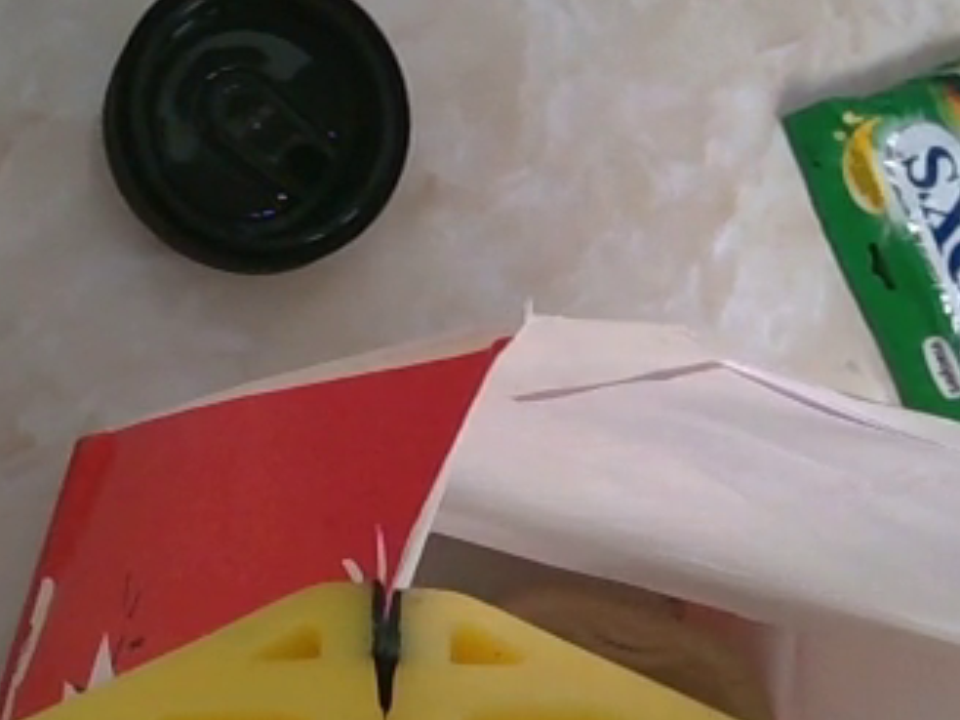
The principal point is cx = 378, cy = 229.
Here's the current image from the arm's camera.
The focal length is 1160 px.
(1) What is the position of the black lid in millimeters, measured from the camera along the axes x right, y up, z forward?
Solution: (-36, 35, 352)
